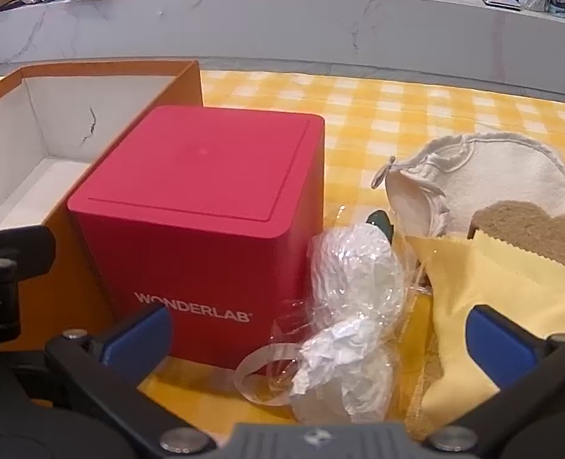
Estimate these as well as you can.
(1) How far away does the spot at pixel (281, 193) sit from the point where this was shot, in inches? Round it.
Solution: 9 inches.
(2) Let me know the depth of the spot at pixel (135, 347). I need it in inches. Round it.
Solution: 4 inches.
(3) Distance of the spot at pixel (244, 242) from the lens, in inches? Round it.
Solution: 8 inches.
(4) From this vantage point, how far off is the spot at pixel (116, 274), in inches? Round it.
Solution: 10 inches.
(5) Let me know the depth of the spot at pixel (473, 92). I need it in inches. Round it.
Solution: 23 inches.
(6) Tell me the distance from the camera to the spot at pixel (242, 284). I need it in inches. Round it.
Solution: 9 inches.
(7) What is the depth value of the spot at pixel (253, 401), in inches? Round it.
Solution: 10 inches.
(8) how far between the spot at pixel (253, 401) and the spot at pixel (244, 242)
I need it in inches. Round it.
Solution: 4 inches.
